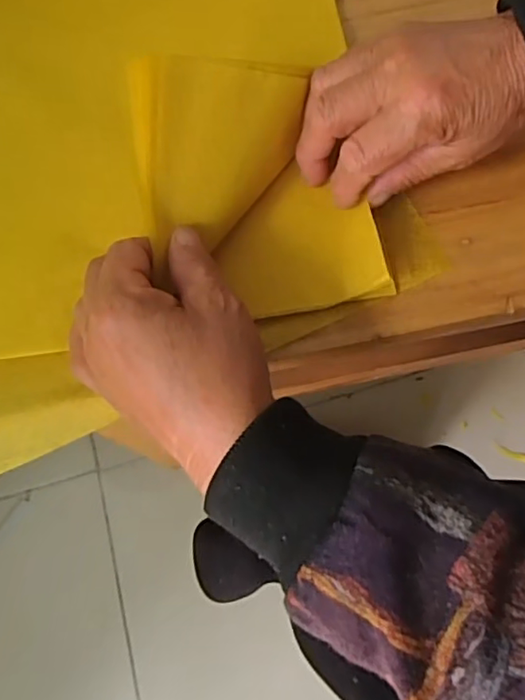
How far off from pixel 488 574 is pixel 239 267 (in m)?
0.184

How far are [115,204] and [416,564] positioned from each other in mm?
235

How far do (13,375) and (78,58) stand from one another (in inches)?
7.77

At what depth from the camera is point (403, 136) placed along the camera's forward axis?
0.860ft

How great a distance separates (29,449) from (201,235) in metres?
0.138

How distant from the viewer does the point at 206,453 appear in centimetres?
23.1

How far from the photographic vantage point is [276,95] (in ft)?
0.939

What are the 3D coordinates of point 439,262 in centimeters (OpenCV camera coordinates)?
(9.6, -4.8, 30.6)

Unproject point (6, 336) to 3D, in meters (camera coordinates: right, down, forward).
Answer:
(-0.131, -0.009, 0.311)

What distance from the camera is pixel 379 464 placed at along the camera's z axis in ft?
0.736

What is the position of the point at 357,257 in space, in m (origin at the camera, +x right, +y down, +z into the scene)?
(0.051, -0.050, 0.300)

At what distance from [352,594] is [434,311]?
0.152 metres

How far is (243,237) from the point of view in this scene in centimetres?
31.4

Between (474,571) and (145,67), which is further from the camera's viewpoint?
(145,67)

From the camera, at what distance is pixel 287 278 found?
0.995 feet

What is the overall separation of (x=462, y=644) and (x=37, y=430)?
8.46 inches

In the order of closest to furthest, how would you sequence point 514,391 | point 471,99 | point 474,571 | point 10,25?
point 474,571 → point 471,99 → point 10,25 → point 514,391

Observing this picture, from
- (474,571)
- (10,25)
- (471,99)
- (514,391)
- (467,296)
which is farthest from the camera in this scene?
(514,391)

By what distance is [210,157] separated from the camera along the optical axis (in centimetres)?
28.1

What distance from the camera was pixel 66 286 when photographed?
0.315 m

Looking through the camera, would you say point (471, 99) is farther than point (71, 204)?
No

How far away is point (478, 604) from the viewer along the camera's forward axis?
0.201 meters

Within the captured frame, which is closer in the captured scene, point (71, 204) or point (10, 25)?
point (71, 204)
